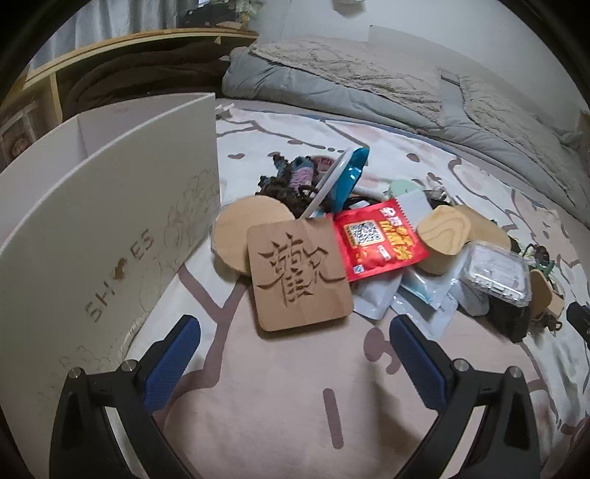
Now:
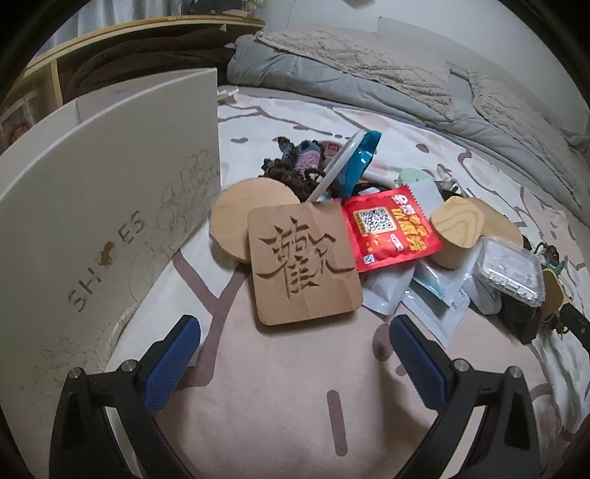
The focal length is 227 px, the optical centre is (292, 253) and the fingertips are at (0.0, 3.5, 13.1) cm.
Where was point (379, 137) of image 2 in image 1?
[367, 153]
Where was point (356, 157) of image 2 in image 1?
[346, 173]
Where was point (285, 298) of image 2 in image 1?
[283, 307]
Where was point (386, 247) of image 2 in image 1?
[374, 257]
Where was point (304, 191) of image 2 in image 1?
[298, 207]
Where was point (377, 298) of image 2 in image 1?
[367, 304]
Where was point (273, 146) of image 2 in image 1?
[268, 161]
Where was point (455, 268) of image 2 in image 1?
[442, 274]
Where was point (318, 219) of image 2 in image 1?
[311, 234]
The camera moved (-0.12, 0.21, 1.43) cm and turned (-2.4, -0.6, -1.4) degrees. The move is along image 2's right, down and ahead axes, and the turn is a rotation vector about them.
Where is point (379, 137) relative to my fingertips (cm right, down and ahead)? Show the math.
Same point in image 1: (367, 153)
Lens distortion: too large to triangulate
Estimated depth ~ 15.6 cm
Right of the camera ~ 6.9 cm
Down from the camera ~ -9.3 cm
From the fingertips = (right, down, depth) - fingertips = (6.9, -9.3, 15.6) - (0.0, 3.5, 13.1) = (6.9, -12.8, 2.5) cm
Would closing now pinch that exact spot? no
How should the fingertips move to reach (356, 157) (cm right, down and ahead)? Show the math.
Same point in image 1: (346, 173)
Lens distortion: small
Without the rotation = (346, 173) rotated by (2.4, 0.6, 1.4) degrees = (351, 163)
Shift in y = 163 - 157 = 6 px, too small to triangulate
Estimated depth ~ 16.1 cm
Right of the camera ~ 4.9 cm
Down from the camera ~ -7.5 cm
From the fingertips = (right, down, depth) - fingertips = (4.9, -7.5, 16.1) - (0.0, 3.5, 13.1) = (4.9, -11.0, 3.0) cm
Would closing now pinch that exact spot? no
